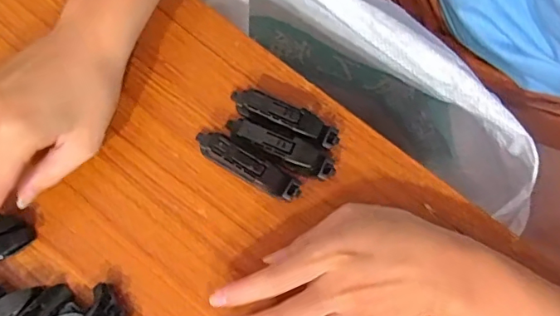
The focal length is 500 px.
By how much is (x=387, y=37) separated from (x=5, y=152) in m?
0.276

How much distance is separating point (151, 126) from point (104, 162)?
0.039 metres

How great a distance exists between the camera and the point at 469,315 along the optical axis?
286mm

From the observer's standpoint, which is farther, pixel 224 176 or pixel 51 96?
pixel 224 176

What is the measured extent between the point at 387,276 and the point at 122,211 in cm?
17.3

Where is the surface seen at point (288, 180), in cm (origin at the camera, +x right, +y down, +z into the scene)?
(0.5, 1.4, 31.6)

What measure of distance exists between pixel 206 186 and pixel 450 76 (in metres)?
0.202

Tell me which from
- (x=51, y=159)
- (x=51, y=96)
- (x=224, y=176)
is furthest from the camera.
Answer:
(x=224, y=176)

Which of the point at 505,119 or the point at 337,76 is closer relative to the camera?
the point at 505,119

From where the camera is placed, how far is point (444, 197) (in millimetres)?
330

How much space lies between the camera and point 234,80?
0.344m

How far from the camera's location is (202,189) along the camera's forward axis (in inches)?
13.00

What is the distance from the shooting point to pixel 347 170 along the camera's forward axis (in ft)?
1.088

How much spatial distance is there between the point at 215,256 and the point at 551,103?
1.270ft

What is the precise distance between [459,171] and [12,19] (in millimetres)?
390

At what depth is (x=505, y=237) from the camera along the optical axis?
327 millimetres

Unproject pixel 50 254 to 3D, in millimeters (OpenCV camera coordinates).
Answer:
(-148, 62, 319)

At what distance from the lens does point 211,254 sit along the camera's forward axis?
319 mm

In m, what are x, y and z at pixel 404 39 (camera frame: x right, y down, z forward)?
(0.095, -0.091, 0.386)

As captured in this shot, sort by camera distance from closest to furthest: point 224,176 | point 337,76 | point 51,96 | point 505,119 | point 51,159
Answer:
point 51,96, point 51,159, point 224,176, point 505,119, point 337,76

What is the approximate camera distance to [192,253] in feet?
1.046

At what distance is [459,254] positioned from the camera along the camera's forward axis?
28.9cm

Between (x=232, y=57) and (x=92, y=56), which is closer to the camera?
(x=92, y=56)
